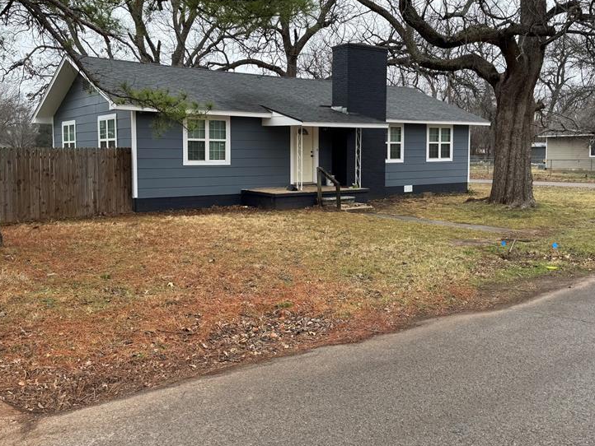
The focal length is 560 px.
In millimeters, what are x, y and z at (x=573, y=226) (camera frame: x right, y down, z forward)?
(5829, 64, 12010)

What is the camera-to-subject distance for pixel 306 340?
16.3 feet

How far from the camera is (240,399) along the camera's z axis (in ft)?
12.2

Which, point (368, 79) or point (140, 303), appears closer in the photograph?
point (140, 303)

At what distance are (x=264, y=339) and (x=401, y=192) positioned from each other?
46.5ft

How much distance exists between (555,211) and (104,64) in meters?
12.7

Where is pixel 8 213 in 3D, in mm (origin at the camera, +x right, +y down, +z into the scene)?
(-6088, -204, 11652)

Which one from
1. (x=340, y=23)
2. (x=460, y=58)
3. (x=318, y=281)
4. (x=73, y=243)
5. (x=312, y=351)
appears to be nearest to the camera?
(x=312, y=351)

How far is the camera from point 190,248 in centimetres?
863

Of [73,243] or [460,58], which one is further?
[460,58]

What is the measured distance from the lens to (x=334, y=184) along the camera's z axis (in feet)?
50.4

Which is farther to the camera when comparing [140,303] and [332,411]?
[140,303]

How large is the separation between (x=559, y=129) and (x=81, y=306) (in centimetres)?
4083

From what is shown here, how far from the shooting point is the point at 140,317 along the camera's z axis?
5264 millimetres

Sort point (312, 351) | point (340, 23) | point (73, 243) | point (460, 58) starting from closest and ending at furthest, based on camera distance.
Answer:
point (312, 351), point (73, 243), point (460, 58), point (340, 23)

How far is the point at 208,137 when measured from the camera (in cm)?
1431

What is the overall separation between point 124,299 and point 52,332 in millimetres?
1020

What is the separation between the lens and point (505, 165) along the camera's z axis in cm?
1534

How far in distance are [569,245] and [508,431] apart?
712 cm

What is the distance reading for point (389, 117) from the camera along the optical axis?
57.8 ft

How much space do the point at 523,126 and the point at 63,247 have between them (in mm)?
11699

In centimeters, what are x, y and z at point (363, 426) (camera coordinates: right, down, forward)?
(38, 117, 333)

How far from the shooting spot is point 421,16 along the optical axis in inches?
496
